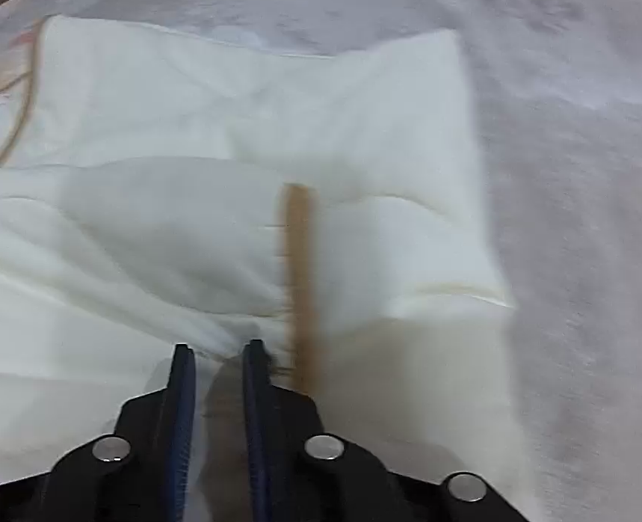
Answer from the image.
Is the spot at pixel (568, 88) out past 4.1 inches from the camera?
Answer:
yes
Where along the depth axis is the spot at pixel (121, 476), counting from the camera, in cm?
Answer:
6.9 centimetres
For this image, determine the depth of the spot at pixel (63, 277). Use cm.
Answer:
12.3 centimetres
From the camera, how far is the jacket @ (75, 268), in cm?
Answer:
12.3 centimetres
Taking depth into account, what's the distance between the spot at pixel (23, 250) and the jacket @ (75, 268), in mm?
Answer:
20 millimetres
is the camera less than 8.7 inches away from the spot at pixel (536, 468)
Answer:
yes
